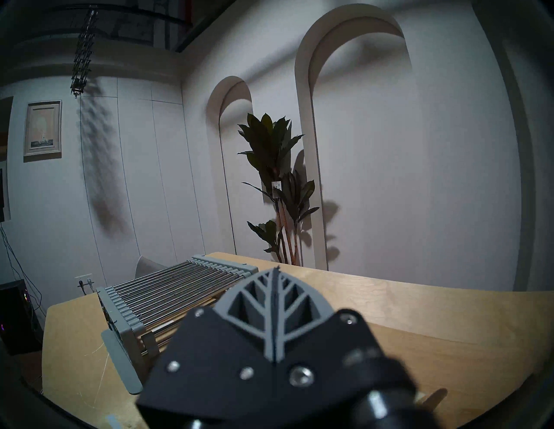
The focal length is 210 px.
Could you tell me how far apart the spot at pixel 115,42 and the spot at pixel 84,331 really are?
121.5in

In this picture, how far from the camera is the spot at pixel 129,217?
83.1in

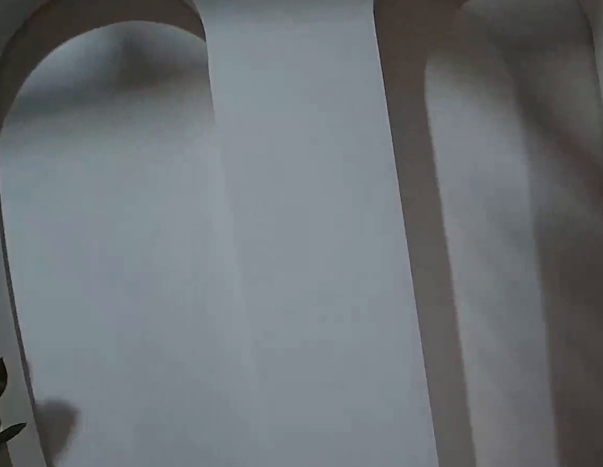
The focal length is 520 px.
Could you tell me how far apart the spot at pixel 51,333 and the spot at pixel 8,211 really are?
16.7in

In this picture, how far from the camera is the spot at pixel 319,381?
59.8in

